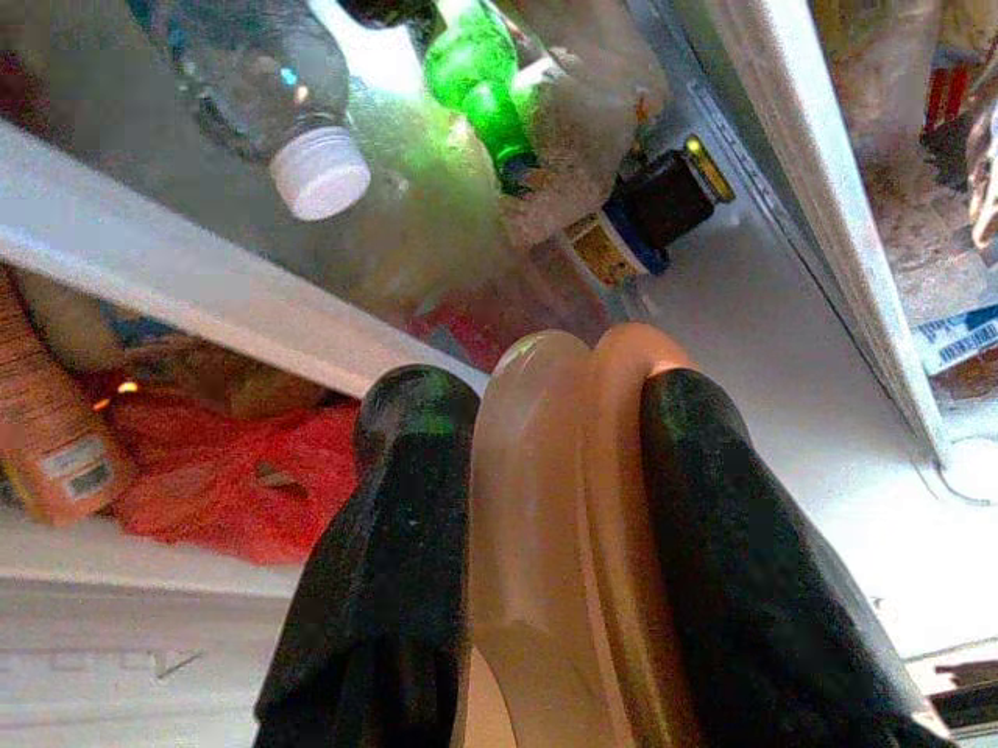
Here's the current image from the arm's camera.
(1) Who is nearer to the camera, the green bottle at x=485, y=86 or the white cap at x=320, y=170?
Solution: the white cap
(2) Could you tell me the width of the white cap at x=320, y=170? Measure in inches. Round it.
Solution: 1 inch
